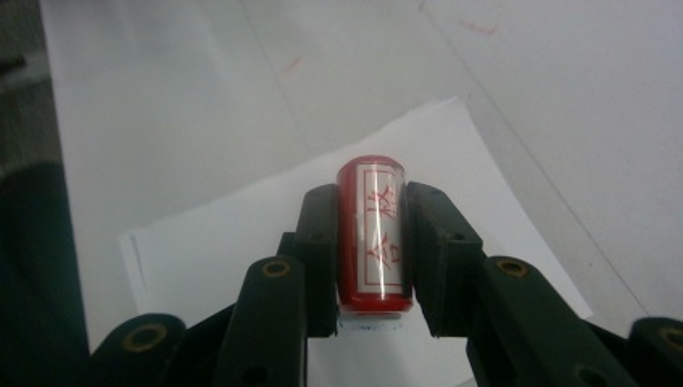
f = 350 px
- What's the camera depth reading for the red cylindrical stamp near x=369, y=236? Tell me briefly.
- Measured from the camera, the red cylindrical stamp near x=369, y=236 is 89 mm away.
- Which is closest to the camera between point x=348, y=245 and point x=585, y=57? Tell me briefly.
- The nearer to the camera, of point x=348, y=245 and point x=585, y=57, is point x=348, y=245.
- Looking at this photo, what's the depth of point x=41, y=270? Tell me briefly.
- The distance between the lens and point x=41, y=270 is 226 mm.
- How far back from the lens is point x=244, y=191? Tell me briefly.
- Point x=244, y=191 appears at a camera distance of 151 mm.
- What is the distance between the camera and point x=129, y=341? Tell me briefly.
- Measured from the camera, point x=129, y=341 is 56 mm away.
- Camera-to-point x=285, y=294 range? Tell me briefly.
- From where the picture was taken, point x=285, y=294 is about 63 mm away.
